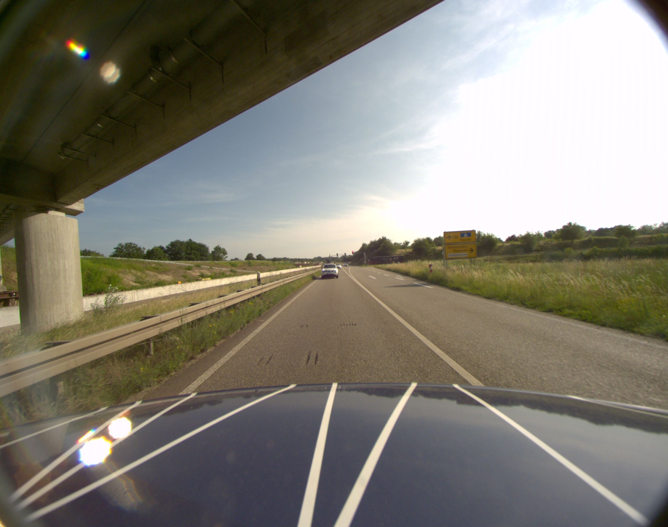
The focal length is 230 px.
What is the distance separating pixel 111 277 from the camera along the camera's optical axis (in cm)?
4251

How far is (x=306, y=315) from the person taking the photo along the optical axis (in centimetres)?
771

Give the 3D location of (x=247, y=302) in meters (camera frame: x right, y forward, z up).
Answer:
(-3.40, 9.07, -1.41)

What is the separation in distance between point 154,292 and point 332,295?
42970mm

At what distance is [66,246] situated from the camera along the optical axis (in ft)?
34.7

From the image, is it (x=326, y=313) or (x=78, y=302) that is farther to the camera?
(x=78, y=302)

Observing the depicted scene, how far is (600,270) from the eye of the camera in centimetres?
1095

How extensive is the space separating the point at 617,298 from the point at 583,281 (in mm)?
2959

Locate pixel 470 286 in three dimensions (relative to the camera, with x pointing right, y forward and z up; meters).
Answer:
(7.06, 12.20, -1.05)

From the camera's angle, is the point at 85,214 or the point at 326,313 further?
the point at 85,214

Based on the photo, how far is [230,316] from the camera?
698cm

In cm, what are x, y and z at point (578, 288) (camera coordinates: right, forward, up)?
(910, 880, -85)

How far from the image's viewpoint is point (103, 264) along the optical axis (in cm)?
5076

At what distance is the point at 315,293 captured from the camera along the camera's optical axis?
13.2m

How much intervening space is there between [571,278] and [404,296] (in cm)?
678

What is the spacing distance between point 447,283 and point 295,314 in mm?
10514

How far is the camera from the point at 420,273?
21001mm

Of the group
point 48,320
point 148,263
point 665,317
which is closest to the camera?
point 665,317

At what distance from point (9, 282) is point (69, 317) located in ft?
111

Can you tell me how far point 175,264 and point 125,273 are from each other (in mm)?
22927

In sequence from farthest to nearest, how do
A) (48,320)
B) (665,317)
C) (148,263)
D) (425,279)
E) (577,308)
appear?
(148,263) → (425,279) → (48,320) → (577,308) → (665,317)

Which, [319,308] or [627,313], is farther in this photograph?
[319,308]

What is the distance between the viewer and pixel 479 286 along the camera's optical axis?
11.6m
